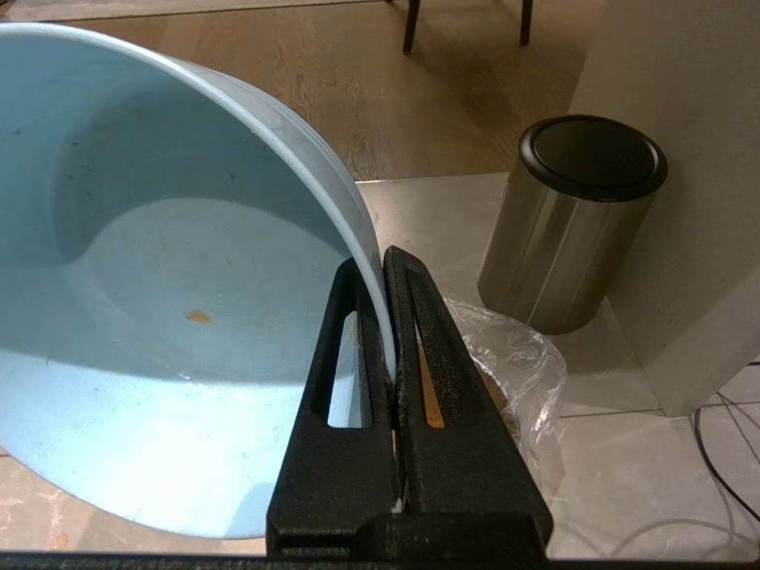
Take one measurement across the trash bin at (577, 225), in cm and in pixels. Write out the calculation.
True size ≈ 19.6 cm
Edges: (506, 192), (627, 249)
Apparent size = √((627 - 506)² + (249 - 192)²) = 134 px
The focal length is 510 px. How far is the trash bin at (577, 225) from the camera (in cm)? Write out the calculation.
Depth = focal length · true size / apparent size = 510 · 19.6 / 134 = 74.6 cm
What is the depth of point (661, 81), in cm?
74.5
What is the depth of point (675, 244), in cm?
74.0
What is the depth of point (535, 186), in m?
0.717
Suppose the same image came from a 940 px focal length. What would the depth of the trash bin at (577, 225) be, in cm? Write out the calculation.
Depth = focal length · true size / apparent size = 940 · 19.6 / 134 = 137.5 cm
